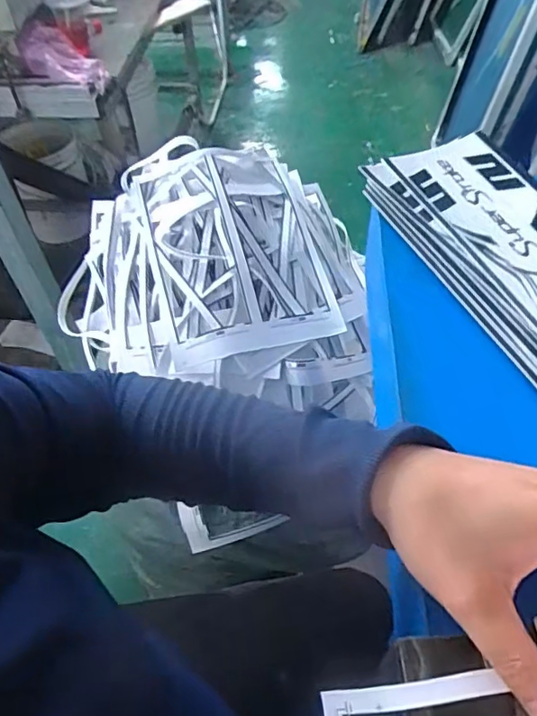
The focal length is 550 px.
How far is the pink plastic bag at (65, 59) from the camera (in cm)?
140.8
